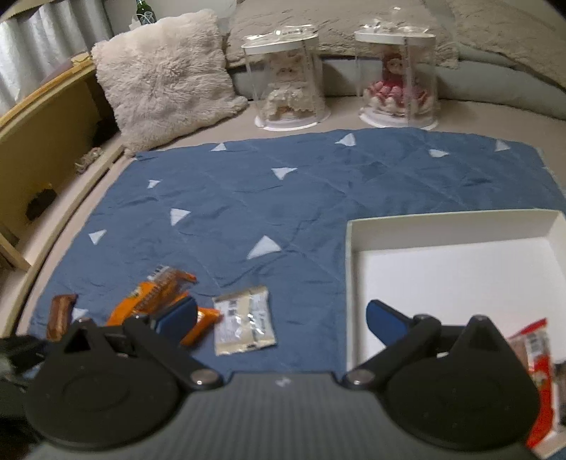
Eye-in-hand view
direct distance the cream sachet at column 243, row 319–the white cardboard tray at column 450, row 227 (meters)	0.257
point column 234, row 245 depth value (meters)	0.354
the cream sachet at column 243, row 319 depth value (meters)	0.274
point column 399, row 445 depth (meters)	0.034
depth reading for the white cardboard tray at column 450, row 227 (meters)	0.262
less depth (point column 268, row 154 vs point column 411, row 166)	point column 411, row 166
